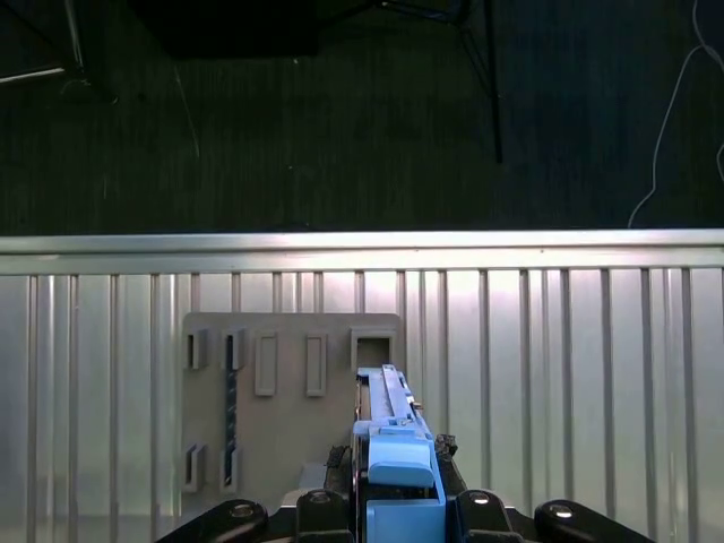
z offset the point at 628,80 from the disk at 390,423 (feet): 4
depth of the point at 501,63 (feet): 4
camera proximity the grey holder plate at 289,407 vs the point at 347,75: grey holder plate at 289,407
greater camera distance (the point at 416,252, the point at 291,152): point at 291,152
real distance the grey holder plate at 289,407 to the disk at 390,423 (feet): 1
measured depth of the point at 520,66 (feet): 4
